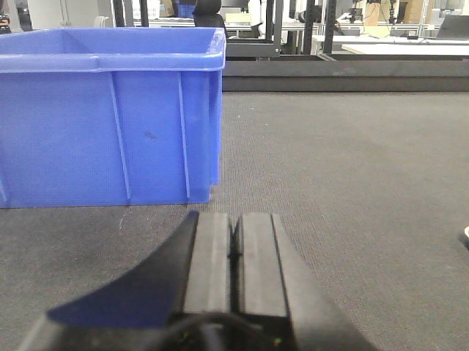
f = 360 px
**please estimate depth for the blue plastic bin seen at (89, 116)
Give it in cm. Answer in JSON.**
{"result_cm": 35.9}

